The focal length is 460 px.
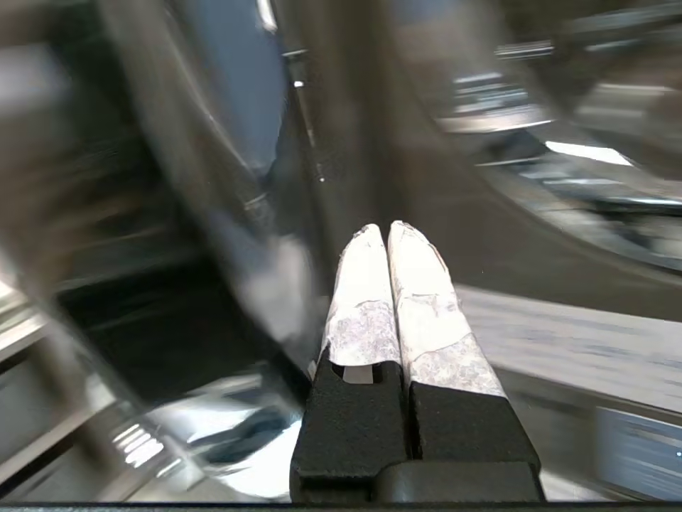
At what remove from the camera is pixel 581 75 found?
0.318 m

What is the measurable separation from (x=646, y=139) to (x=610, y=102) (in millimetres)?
35

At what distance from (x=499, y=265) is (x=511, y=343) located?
0.093 m

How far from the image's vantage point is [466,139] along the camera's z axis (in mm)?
399

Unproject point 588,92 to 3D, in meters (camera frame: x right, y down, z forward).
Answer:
(0.174, -0.115, 0.320)

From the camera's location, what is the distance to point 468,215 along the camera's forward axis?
43.8 cm

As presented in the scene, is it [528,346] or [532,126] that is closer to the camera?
[532,126]

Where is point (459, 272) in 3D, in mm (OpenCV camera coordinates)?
(123, 16, 480)

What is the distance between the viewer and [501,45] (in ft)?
1.110

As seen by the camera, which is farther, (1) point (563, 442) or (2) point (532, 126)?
(1) point (563, 442)

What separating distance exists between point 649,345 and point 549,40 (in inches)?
10.26

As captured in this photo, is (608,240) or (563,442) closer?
(608,240)

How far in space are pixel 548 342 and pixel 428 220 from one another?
167mm

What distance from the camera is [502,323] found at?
473mm

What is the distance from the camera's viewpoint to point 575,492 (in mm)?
504

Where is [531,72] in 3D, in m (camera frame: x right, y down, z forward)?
(0.139, -0.135, 0.335)

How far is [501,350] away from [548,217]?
0.171 metres

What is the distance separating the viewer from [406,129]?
1.452 ft

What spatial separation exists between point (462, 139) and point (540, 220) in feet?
0.318

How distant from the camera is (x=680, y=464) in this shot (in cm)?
41.6

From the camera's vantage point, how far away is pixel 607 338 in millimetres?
403

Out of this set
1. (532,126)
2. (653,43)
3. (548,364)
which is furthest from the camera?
(548,364)

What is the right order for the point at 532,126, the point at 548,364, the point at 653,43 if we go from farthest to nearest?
the point at 548,364 → the point at 532,126 → the point at 653,43
